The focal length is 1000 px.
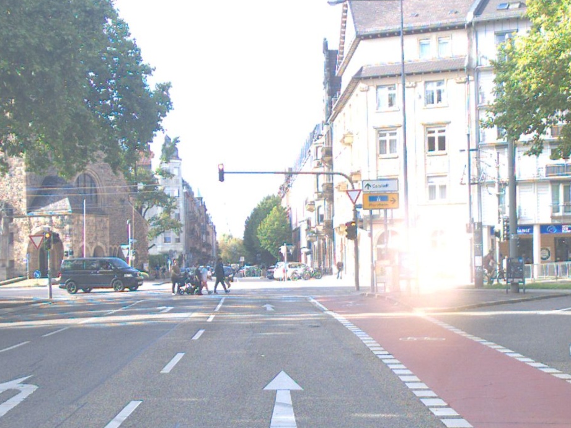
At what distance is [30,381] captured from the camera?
515 inches

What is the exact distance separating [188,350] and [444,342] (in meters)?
4.74

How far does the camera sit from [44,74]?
1437 inches

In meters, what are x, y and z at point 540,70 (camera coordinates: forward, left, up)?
(33.27, -8.51, 4.55)

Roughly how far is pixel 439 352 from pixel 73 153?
37357mm

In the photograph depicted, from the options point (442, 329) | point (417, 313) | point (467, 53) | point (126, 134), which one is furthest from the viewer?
point (467, 53)

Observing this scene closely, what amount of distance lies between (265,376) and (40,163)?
42180 mm

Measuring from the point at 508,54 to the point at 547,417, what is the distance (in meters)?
24.3

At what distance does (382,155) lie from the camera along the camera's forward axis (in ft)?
260

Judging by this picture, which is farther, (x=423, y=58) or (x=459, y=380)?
(x=423, y=58)

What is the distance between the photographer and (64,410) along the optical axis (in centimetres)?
1039

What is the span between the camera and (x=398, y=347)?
1727 centimetres

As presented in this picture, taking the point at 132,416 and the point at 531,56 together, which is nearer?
the point at 132,416

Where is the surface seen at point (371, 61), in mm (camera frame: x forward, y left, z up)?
(79782, -6858, 11538)

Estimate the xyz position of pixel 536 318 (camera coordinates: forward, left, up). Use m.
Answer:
(24.82, -6.29, -2.48)

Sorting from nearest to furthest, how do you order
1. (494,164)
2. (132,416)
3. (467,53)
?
(132,416)
(494,164)
(467,53)

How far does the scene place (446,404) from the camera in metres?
10.7

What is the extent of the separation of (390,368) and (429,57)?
6599cm

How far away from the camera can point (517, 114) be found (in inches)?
1304

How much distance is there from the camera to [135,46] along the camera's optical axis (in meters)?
45.8

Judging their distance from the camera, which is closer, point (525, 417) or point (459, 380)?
point (525, 417)

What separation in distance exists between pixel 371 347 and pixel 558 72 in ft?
56.6

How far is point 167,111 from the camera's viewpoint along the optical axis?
4649cm
